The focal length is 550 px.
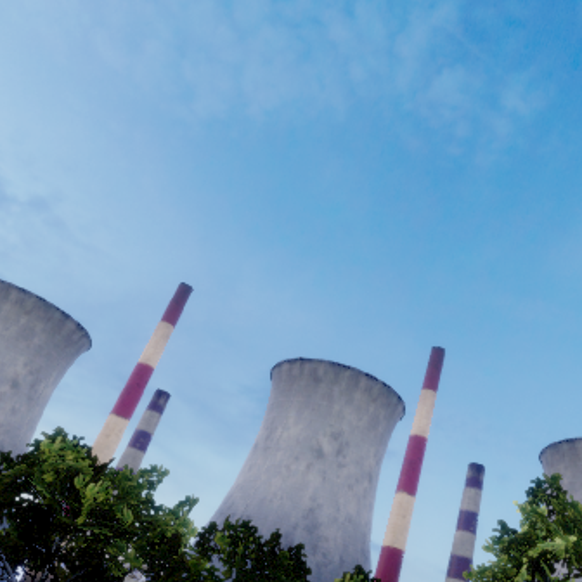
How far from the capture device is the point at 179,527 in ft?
64.1

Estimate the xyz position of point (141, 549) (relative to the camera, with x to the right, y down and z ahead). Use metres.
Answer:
(-4.58, 8.42, 17.18)

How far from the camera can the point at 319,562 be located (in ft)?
229

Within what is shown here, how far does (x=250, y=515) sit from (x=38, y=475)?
63.6m

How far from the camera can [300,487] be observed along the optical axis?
76.9 m

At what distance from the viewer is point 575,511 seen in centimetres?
1354

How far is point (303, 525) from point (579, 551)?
66008 millimetres

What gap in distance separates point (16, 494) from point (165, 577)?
556 centimetres

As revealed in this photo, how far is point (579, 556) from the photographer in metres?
13.1

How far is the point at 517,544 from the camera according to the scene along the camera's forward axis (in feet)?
43.9

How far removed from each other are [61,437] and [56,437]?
0.50m

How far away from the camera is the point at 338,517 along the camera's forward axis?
75379 millimetres

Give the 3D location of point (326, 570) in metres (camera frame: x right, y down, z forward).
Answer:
(4.93, 38.57, 69.47)

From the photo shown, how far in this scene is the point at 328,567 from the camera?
6992 cm

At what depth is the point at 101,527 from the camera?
18.1 m

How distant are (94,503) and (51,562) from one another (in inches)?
79.3

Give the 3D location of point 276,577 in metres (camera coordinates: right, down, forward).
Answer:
(-0.38, 8.72, 15.50)
